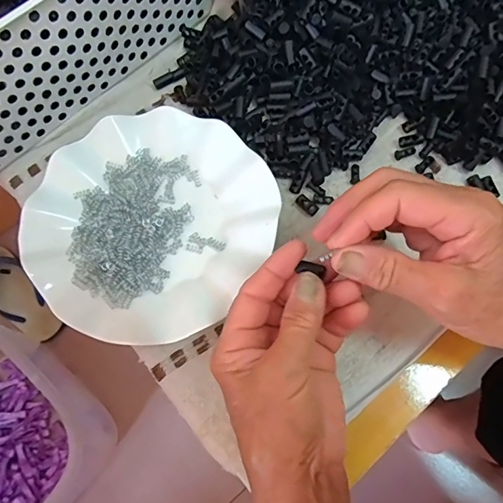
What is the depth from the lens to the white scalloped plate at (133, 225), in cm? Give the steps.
Edge pixels: (19, 225), (278, 225)
Actual size across the line of sight ≈ 19.7 cm
Size in the image = 278 − 19 = 259 px
Focal length ≈ 420 px
Distance from the camera = focal length × actual size / size in the image = 420 × 19.7 / 259 = 31.9 cm
